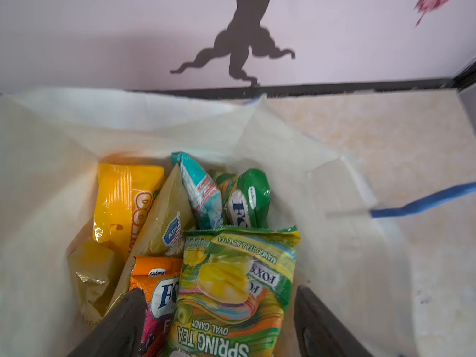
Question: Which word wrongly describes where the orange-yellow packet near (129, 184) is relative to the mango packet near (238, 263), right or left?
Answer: right

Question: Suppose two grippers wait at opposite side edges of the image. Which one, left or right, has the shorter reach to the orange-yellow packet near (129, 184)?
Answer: left

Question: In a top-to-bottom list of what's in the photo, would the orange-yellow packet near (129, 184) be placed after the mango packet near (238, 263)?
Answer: no

